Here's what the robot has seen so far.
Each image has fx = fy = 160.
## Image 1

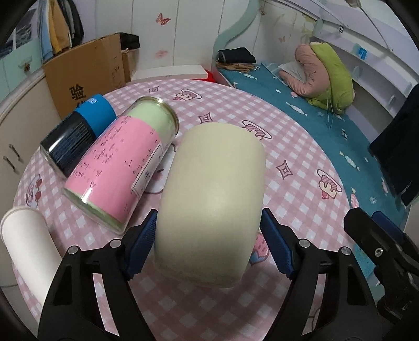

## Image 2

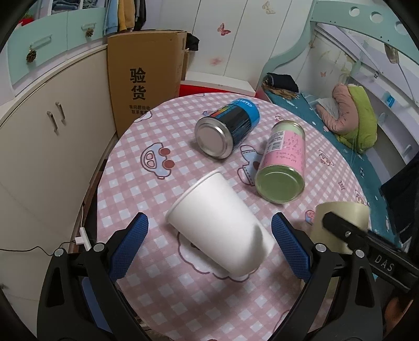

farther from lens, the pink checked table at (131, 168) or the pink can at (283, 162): The pink checked table.
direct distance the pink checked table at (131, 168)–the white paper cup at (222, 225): 152 mm.
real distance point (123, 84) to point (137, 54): 229 mm.
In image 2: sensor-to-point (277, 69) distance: 1330 mm.
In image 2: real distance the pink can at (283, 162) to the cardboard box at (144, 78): 935 mm.
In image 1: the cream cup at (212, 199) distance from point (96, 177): 82 mm.
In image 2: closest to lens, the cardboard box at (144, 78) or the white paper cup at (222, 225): The white paper cup.
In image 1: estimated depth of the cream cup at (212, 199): 88 mm.
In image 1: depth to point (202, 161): 101 mm.
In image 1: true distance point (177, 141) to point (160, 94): 148 mm.
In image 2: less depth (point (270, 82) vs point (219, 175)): Point (219, 175).
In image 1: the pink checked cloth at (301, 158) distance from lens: 218 mm.
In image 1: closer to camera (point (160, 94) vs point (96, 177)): Point (96, 177).
